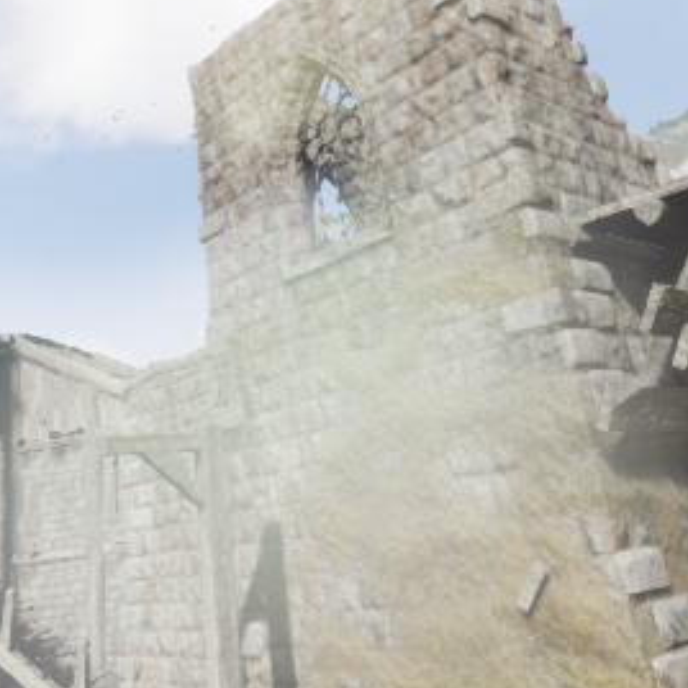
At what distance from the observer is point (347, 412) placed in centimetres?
1087

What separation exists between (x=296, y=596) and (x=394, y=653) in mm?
1696

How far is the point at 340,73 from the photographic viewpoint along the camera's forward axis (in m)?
11.1

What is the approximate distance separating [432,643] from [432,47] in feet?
22.4

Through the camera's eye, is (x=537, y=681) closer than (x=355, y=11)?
Yes

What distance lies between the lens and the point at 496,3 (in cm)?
961

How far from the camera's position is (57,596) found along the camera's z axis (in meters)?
22.5

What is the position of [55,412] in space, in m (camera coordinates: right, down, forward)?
(-8.21, 1.75, 23.61)

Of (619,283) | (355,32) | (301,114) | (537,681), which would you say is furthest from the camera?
(301,114)

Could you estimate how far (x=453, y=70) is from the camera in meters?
9.71

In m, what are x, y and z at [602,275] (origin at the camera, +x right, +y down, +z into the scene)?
(2.87, -0.85, 9.51)

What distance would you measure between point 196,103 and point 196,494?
6.98m

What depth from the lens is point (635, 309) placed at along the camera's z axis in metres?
9.97

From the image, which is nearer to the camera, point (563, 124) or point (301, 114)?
point (563, 124)

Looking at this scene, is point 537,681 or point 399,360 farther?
point 399,360

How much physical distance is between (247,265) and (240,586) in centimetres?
445

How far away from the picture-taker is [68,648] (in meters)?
22.2

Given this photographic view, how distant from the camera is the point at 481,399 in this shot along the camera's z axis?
9409 millimetres

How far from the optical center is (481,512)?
9.40m

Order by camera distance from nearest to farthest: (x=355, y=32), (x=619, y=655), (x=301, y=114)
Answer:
(x=619, y=655) → (x=355, y=32) → (x=301, y=114)

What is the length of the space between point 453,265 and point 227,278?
14.5 ft

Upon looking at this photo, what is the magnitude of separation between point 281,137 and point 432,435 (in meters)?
4.98

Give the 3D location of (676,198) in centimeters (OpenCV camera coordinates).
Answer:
(345, -158, 874)
